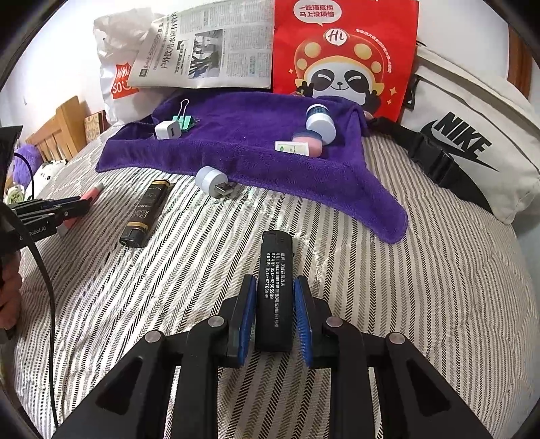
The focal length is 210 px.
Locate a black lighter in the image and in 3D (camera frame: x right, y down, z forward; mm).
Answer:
(275, 287), at (1, 32, 114)

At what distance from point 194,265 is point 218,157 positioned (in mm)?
99

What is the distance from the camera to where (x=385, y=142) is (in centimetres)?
27.5

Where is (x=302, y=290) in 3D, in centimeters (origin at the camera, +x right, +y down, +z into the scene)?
(1.4, 3.0, 10.1)

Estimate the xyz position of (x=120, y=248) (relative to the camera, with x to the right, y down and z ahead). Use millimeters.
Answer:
(-130, 16, 141)

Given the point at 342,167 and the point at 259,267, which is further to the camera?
the point at 342,167

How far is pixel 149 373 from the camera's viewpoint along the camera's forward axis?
0.045 m

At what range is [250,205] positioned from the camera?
6.84 inches

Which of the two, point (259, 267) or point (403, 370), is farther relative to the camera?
point (259, 267)

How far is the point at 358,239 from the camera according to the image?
0.495 feet

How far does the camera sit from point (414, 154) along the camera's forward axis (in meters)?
0.239

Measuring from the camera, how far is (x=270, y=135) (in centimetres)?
25.1

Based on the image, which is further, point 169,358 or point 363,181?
point 363,181

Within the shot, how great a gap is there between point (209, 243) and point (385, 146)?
0.285 meters

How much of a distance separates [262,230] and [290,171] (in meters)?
0.053

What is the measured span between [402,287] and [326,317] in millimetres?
81

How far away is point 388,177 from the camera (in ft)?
0.691

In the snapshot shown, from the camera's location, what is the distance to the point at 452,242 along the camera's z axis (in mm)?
149
